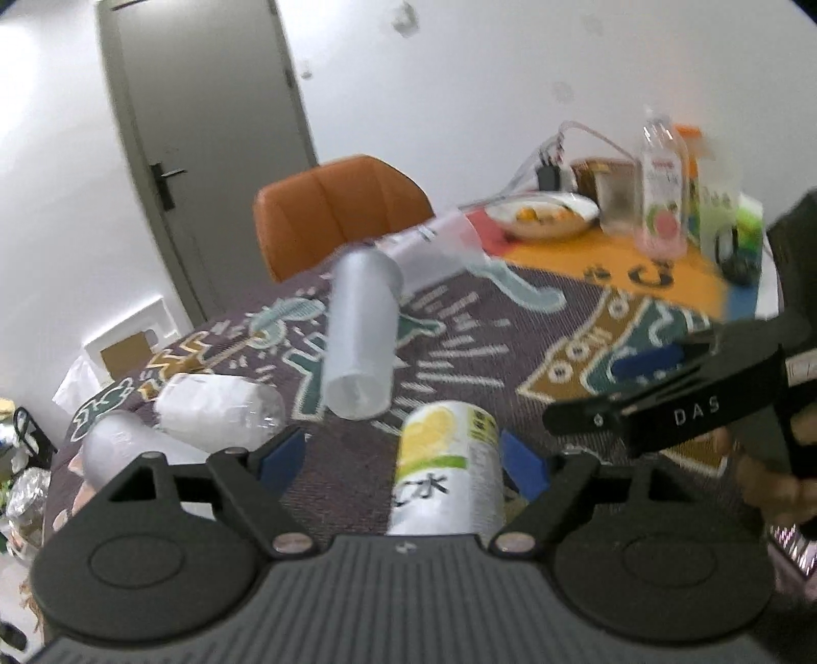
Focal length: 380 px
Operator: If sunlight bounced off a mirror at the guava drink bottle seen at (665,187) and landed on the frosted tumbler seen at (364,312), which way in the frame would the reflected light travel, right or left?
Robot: Left
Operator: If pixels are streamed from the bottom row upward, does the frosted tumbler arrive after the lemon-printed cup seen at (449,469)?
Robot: Yes
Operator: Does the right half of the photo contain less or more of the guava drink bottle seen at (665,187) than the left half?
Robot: More
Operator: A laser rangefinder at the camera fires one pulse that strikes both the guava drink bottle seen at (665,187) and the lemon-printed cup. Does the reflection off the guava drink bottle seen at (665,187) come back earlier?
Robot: No
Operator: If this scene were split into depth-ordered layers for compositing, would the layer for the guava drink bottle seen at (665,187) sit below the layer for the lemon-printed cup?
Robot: Yes
